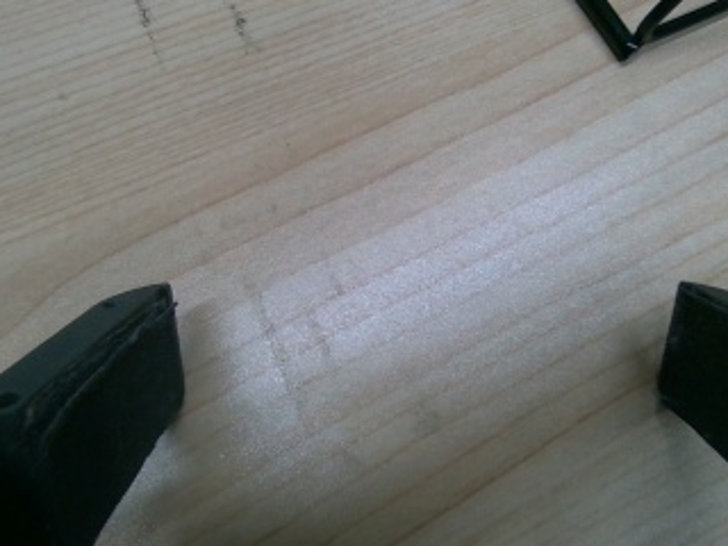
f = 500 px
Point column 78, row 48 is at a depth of 12.1 cm.
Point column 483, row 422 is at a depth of 9.6 cm.
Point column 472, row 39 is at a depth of 11.9 cm.
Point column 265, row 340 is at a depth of 10.2 cm.
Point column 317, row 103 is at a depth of 11.6 cm.
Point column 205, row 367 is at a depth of 10.1 cm.
